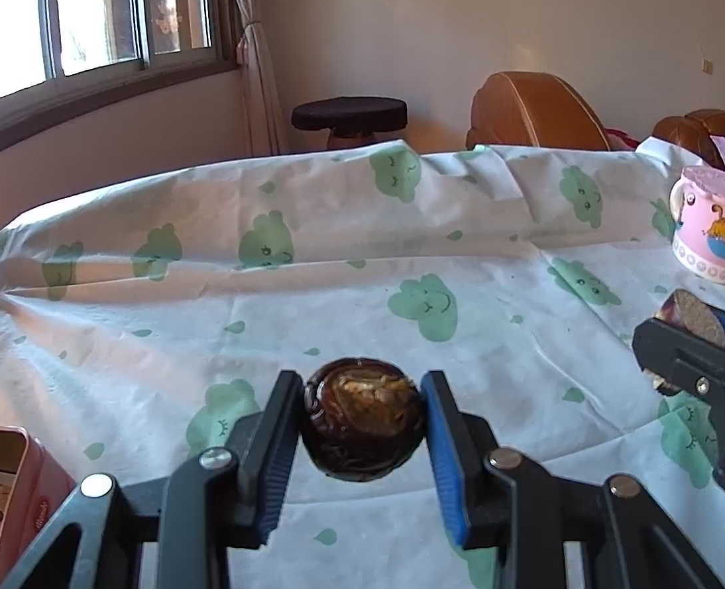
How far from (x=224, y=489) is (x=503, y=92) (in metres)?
1.558

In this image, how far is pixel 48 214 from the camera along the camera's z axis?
30.3 cm

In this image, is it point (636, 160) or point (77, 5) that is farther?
point (77, 5)

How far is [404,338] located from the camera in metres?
0.236

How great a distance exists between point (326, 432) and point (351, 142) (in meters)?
2.015

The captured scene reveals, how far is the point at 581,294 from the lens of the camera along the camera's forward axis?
10.23 inches

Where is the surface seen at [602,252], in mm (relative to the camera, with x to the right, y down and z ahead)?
(210, -35, 308)

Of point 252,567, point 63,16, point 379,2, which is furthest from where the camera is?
point 379,2

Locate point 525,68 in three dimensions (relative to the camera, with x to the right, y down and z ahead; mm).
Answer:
(946, -1298, 1943)

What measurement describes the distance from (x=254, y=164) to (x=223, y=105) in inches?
74.28

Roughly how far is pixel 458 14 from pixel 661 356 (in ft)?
7.874

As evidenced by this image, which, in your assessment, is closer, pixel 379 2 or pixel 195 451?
pixel 195 451

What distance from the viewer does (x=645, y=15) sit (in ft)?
5.032

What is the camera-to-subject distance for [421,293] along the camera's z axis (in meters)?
0.272

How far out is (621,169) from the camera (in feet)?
1.134

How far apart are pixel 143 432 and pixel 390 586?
14.0 centimetres

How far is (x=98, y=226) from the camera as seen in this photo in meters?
0.301

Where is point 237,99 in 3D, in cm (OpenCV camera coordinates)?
(-69.5, -108.0, 198.6)

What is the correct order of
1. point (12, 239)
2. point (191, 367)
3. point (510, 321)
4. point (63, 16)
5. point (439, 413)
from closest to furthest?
point (439, 413)
point (191, 367)
point (510, 321)
point (12, 239)
point (63, 16)

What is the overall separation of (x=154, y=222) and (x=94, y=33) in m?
1.459

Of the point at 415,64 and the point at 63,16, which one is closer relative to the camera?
the point at 63,16

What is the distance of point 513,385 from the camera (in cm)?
20.1

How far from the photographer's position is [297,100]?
2.253 metres
